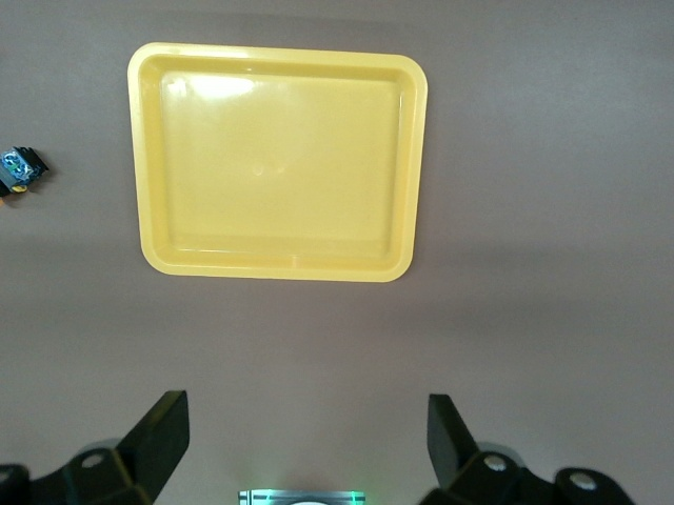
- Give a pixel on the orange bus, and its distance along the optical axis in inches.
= not in frame
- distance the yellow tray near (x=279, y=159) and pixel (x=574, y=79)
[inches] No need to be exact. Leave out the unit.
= 14
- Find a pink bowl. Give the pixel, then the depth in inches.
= can't see any pink bowl
